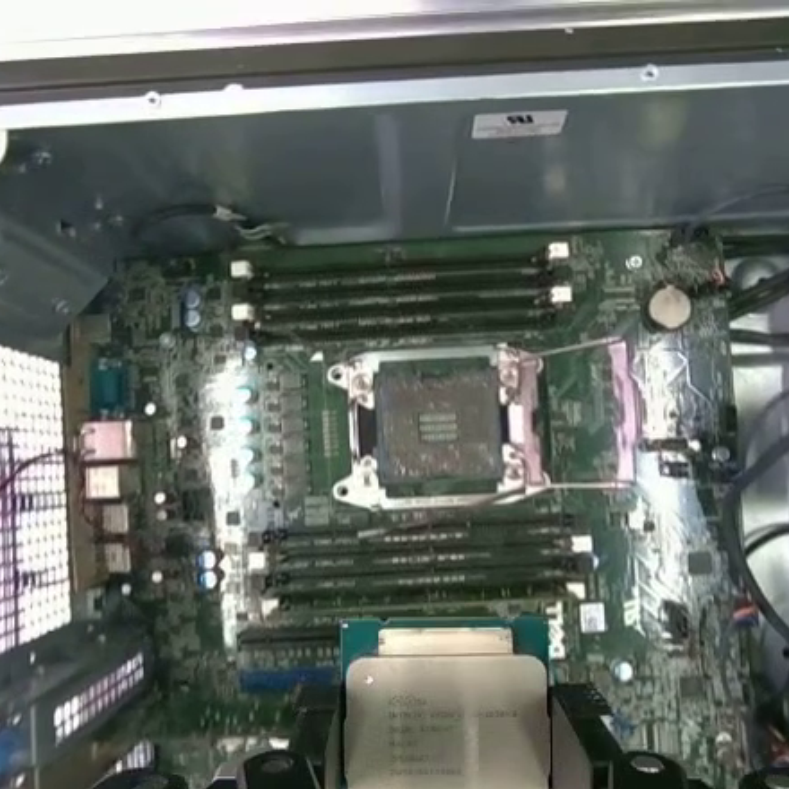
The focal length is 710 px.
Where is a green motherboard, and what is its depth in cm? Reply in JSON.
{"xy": [456, 425], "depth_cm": 34.0}
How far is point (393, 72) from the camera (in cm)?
19.7
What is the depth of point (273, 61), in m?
0.196
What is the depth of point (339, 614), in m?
0.339
